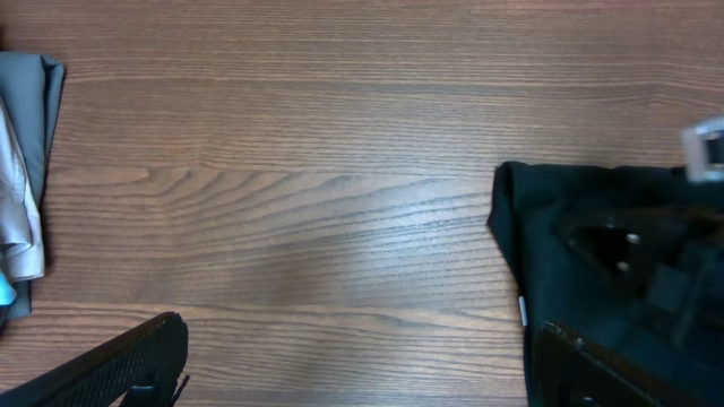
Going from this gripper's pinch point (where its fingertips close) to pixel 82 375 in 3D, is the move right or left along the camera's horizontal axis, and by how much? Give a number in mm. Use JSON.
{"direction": "left", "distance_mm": 47}

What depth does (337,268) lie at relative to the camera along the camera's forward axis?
331mm

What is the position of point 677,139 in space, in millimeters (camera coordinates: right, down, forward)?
(306, -64, 355)

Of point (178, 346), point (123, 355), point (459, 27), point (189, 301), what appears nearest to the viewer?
point (123, 355)

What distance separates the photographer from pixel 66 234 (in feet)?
1.079

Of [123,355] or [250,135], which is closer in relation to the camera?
[123,355]

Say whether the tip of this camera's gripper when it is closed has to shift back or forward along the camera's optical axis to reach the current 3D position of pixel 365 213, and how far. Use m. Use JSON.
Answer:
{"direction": "forward", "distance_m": 0.243}

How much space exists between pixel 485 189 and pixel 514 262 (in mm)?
72

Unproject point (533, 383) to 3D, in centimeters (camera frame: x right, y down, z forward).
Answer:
(14.9, 15.8, 32.1)

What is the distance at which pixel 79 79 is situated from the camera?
0.349m

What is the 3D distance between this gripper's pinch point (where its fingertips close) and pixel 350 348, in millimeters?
246

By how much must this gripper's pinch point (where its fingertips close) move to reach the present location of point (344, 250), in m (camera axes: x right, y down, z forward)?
(-0.017, 0.008, 0.238)

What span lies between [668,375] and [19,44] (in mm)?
674

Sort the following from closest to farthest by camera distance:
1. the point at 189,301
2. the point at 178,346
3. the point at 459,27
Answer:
the point at 178,346
the point at 189,301
the point at 459,27

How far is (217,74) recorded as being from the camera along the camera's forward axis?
35.3 centimetres

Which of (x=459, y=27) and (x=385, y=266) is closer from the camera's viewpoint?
(x=385, y=266)

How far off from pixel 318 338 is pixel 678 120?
0.404 metres

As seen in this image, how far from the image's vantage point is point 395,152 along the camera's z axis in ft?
1.138

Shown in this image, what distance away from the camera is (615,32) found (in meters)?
0.369

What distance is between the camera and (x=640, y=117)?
35.7cm

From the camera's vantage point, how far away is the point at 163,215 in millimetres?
334

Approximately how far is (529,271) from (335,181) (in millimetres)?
190

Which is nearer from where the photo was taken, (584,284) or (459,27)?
(584,284)

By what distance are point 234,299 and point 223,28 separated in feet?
0.854

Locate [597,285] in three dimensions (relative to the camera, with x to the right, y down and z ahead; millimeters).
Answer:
(208, 72, 324)

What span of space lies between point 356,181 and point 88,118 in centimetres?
26.1

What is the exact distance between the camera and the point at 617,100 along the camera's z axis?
35.9 cm
